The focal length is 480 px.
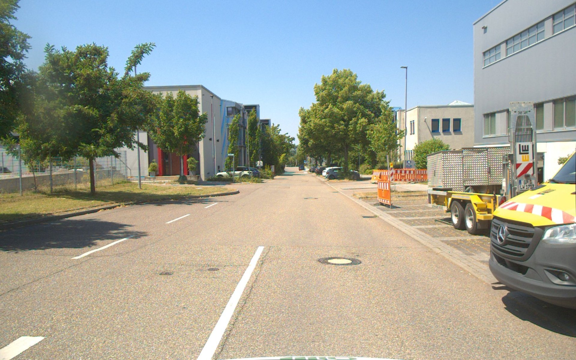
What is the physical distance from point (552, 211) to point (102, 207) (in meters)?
17.4

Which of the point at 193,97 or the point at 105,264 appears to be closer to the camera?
the point at 105,264

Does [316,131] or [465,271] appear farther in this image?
[316,131]

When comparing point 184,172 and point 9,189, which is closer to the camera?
point 9,189

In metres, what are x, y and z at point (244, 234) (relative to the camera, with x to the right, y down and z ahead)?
(-1.21, 1.37, 12.12)

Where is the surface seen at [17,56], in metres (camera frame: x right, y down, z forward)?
(-7.08, -2.96, 12.46)

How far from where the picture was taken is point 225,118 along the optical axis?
72963mm

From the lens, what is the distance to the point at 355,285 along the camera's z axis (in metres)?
6.84

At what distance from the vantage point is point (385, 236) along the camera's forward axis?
11.9 meters

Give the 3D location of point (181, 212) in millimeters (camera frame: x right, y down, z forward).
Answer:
(-4251, 1273, 18484)

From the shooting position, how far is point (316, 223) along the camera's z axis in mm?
14646

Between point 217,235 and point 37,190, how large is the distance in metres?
14.0

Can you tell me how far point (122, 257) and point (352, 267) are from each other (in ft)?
13.5

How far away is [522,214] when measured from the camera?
5.20m

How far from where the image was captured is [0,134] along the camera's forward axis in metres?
11.4

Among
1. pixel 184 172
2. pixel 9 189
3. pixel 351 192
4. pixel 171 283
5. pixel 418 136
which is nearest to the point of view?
pixel 171 283

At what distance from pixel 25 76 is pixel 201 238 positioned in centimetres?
618

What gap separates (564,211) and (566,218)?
0.12 metres

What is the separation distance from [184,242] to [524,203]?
24.0 feet

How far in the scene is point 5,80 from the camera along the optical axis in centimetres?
1276

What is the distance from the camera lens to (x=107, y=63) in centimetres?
2363

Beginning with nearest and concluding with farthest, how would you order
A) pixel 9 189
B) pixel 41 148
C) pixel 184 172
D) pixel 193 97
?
pixel 41 148
pixel 9 189
pixel 184 172
pixel 193 97

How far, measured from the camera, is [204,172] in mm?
51747
